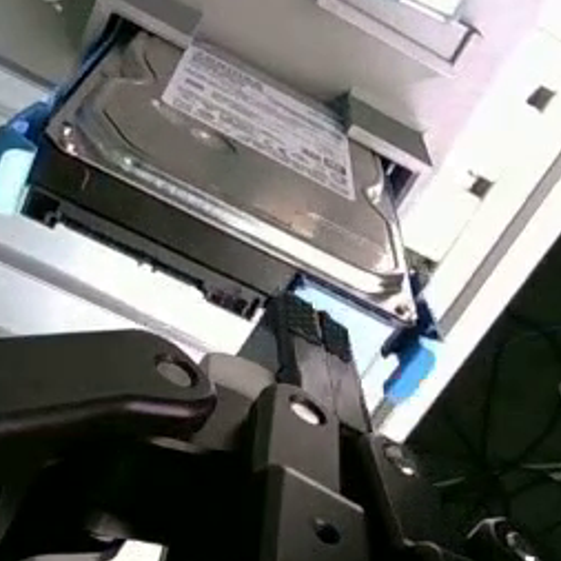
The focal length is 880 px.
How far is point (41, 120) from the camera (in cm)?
20.8
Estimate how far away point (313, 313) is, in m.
0.167
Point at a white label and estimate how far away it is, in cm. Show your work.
Pixel: (213, 92)
Edges: (175, 70), (350, 162)
Size in pixels = sqrt((350 - 175)**2 + (162 - 70)**2) = 198 px
True size ~ 6.1 cm
Distance = focal length * true size / size in pixels = 880 * 6.1 / 198 = 27.1 cm
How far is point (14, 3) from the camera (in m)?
0.323
